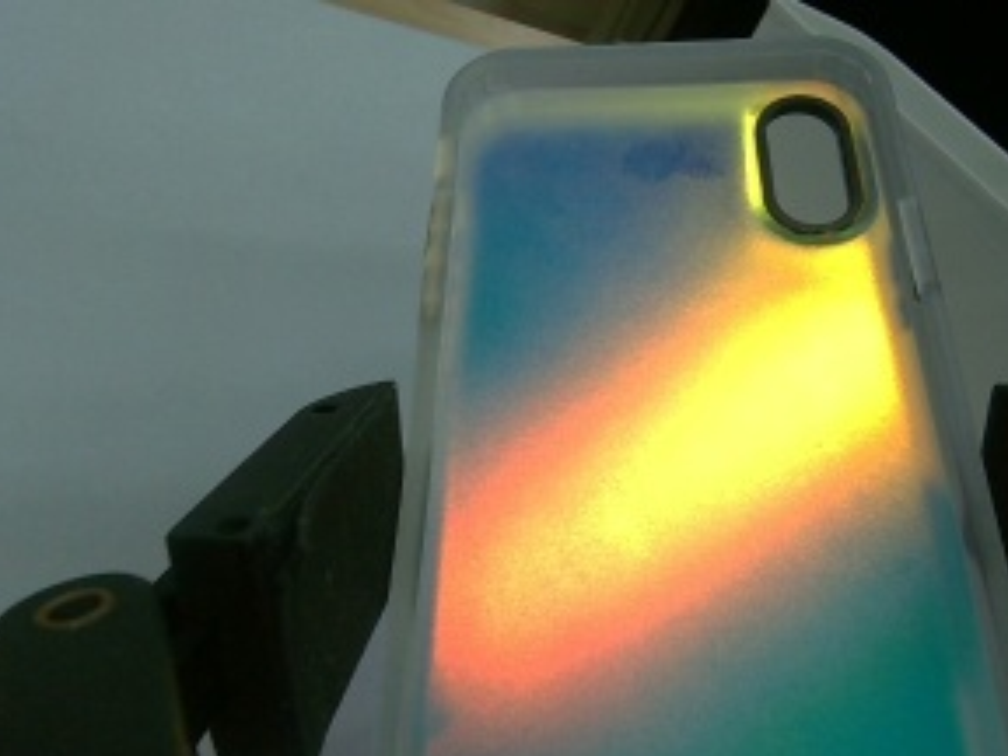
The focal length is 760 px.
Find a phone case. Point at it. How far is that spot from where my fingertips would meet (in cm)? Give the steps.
Where the fingertips would meet: at (680, 433), depth ≈ 11.2 cm
Phone case: at (691, 656), depth ≈ 7.6 cm
Ahead = object depth − fingertip depth = 7.6 − 11.2 = -3.6 cm
Right of the fingertips ≈ -0.2 cm
Down from the fingertips ≈ 2.2 cm
Total distance = √(ahead² + right² + down²) = √((-3.6)² + (-0.2)² + 2.2²) = 4.2 cm
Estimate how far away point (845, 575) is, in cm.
8.0
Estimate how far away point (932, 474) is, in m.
0.08
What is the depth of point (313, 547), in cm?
7.2
